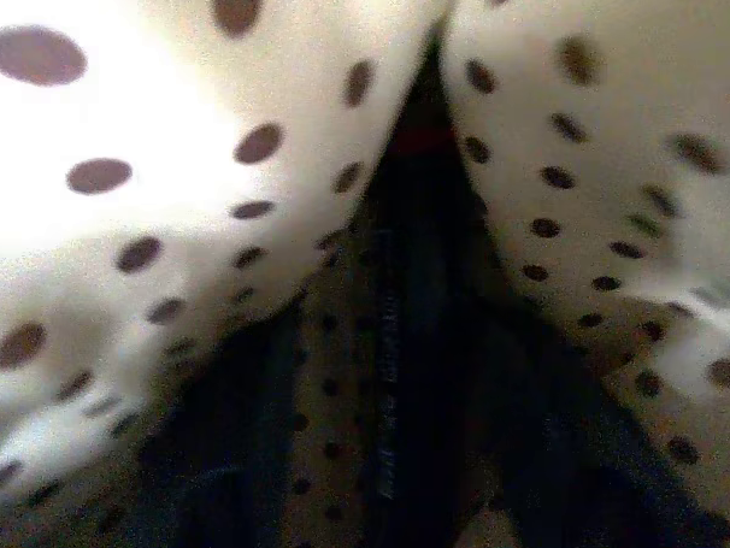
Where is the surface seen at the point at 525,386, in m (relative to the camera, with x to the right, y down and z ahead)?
(0.024, 0.017, 0.070)

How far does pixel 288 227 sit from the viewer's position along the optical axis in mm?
66

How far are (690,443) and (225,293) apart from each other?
0.07 m

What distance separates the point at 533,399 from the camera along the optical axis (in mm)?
68

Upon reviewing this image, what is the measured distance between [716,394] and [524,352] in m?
0.03

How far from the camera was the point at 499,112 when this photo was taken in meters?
0.06

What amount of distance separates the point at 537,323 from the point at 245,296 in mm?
47

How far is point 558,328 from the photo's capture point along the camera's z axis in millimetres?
81

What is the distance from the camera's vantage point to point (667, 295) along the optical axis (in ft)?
0.22

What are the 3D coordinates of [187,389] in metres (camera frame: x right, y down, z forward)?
(-0.026, 0.017, 0.068)

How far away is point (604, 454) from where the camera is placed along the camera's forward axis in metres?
0.06

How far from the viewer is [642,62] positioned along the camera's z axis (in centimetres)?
5.0

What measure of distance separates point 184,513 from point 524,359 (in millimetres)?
51

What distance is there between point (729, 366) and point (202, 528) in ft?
0.23

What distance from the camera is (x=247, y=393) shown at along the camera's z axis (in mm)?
65

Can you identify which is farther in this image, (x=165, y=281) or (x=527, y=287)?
(x=527, y=287)

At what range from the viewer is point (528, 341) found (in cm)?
7.5

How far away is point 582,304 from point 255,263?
53 mm

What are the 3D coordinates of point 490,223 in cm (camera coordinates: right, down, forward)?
(2.1, -0.8, 7.8)
